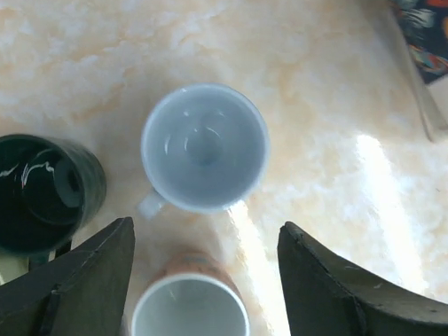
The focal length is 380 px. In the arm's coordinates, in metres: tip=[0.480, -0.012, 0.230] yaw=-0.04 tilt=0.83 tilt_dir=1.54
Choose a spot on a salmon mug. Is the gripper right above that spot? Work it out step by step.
Salmon mug: at (190, 328)
Spot straight below the gripper: (204, 204)
Offset right in the picture ~ -0.013 m
Offset up in the picture ~ -0.109 m
Picture right, in the arm's axes = (cos(yaw), sin(yaw)) = (cos(-0.04), sin(-0.04)) = (0.999, -0.040)
Picture up, in the arm's axes = (-sin(yaw), cos(yaw)) = (0.040, 0.999)
Move = offset right * picture right + offset up * picture up = -0.013 * (0.999, -0.040) + (-0.109) * (0.040, 0.999) = (-0.017, -0.108) m
New position = tip + move = (0.480, -0.012) + (-0.017, -0.108) = (0.463, -0.120) m
Length of the move = sqrt((-0.017)**2 + (-0.108)**2) = 0.109 m
Lined up (within 0.02 m)? 0.109 >= 0.02, so no
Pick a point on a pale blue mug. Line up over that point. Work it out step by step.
Pale blue mug: at (203, 146)
Spot straight below the gripper: (204, 204)
Offset right in the picture ~ -0.002 m
Offset up in the picture ~ 0.043 m
Picture right, in the arm's axes = (cos(yaw), sin(yaw)) = (cos(-0.04), sin(-0.04)) = (0.999, -0.040)
Picture up, in the arm's axes = (-sin(yaw), cos(yaw)) = (0.040, 0.999)
Move = offset right * picture right + offset up * picture up = -0.002 * (0.999, -0.040) + 0.043 * (0.040, 0.999) = (0.000, 0.043) m
New position = tip + move = (0.480, -0.012) + (0.000, 0.043) = (0.480, 0.031) m
Length of the move = sqrt(0.000**2 + 0.043**2) = 0.043 m
Already lined up (within 0.02 m)? 0.043 >= 0.02, so no
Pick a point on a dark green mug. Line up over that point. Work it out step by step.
Dark green mug: at (31, 191)
Spot straight below the gripper: (204, 204)
Offset right in the picture ~ -0.158 m
Offset up in the picture ~ 0.004 m
Picture right, in the arm's axes = (cos(yaw), sin(yaw)) = (cos(-0.04), sin(-0.04)) = (0.999, -0.040)
Picture up, in the arm's axes = (-sin(yaw), cos(yaw)) = (0.040, 0.999)
Move = offset right * picture right + offset up * picture up = -0.158 * (0.999, -0.040) + 0.004 * (0.040, 0.999) = (-0.158, 0.010) m
New position = tip + move = (0.480, -0.012) + (-0.158, 0.010) = (0.322, -0.002) m
Length of the move = sqrt((-0.158)**2 + 0.010**2) = 0.158 m
Already lined up (within 0.02 m)? 0.158 >= 0.02, so no
